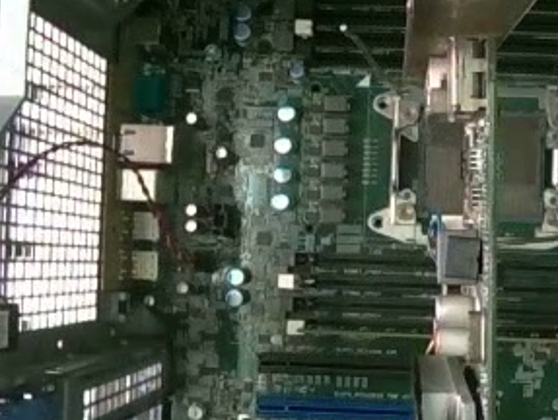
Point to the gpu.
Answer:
[455, 350]

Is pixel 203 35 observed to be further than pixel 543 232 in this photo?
Yes

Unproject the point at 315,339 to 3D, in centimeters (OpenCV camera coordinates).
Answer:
(1.8, 6.0, 35.8)

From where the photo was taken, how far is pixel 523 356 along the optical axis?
1.115 ft

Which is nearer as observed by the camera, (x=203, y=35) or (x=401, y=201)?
(x=401, y=201)

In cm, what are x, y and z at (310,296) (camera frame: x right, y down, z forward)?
(1.5, 4.0, 35.5)

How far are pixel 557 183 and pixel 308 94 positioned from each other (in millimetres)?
124

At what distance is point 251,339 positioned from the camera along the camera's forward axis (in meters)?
0.365

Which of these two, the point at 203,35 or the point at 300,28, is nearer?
the point at 300,28

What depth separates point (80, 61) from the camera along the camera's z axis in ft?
1.048

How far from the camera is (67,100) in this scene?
30.9 centimetres

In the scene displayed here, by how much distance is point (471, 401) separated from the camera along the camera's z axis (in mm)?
139

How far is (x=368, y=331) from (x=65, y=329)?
5.12 inches

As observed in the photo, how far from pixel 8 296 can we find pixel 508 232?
0.687 ft

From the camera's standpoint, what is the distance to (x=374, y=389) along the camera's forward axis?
351mm

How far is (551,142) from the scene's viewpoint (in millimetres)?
343

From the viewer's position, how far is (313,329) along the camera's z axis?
13.86 inches

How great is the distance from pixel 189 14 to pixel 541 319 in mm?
220
